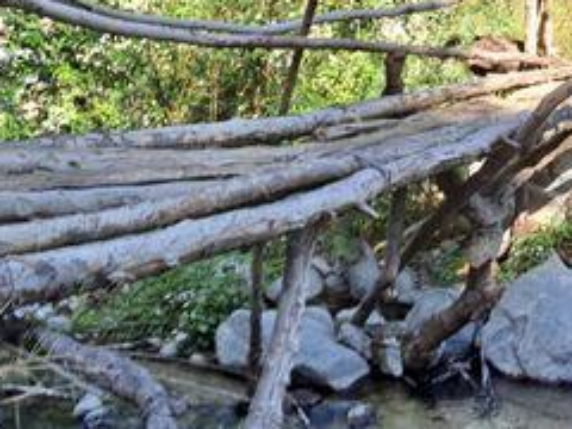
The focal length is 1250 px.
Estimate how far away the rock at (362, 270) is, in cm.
596.3
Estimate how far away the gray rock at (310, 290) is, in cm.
581.2
